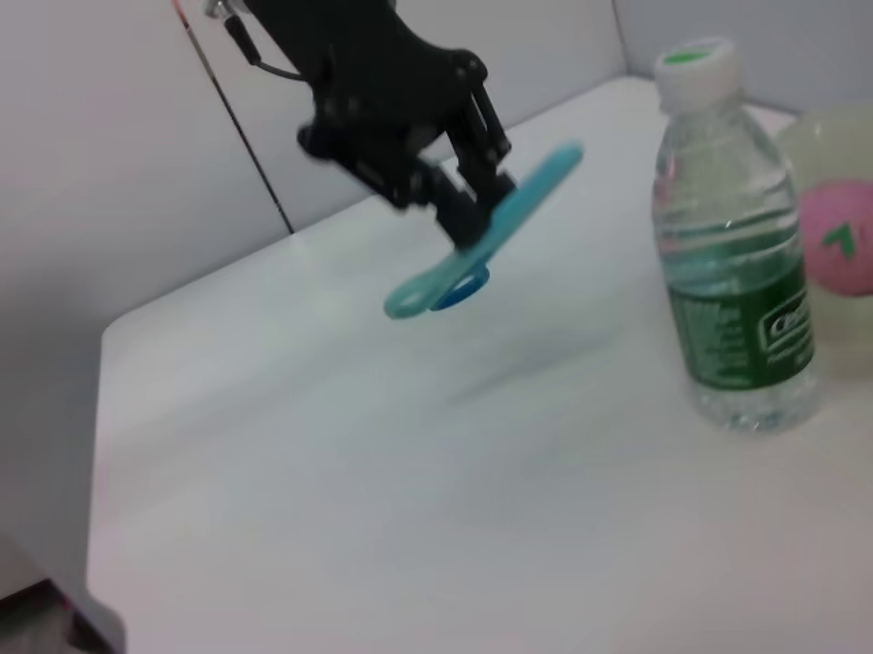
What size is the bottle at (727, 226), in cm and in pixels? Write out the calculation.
Physical size ≈ 18.1 cm
Edges: (706, 40), (750, 431)
Apparent size = √((750 - 706)² + (431 - 40)²) = 393 px
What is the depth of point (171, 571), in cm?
46.5
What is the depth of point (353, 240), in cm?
78.1
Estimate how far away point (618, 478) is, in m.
0.408
